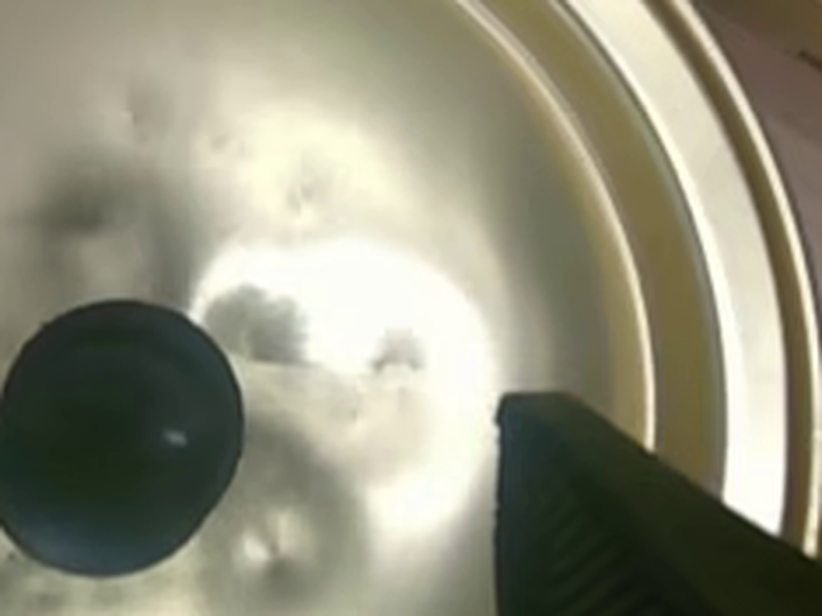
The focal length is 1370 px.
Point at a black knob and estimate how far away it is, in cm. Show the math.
Position in the image: (117, 435)
Edges: (71, 570), (160, 305)
Span in the image = √((160 − 71)² + (570 − 305)²) = 280 px
Physical span ≈ 3.0 cm
Distance from the camera = focal length × physical span ÷ span in the image = 1370 × 3.0 ÷ 280 = 14.7 cm
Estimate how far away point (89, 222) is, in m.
0.156
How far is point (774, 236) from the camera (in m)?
0.163
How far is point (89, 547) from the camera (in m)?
0.143
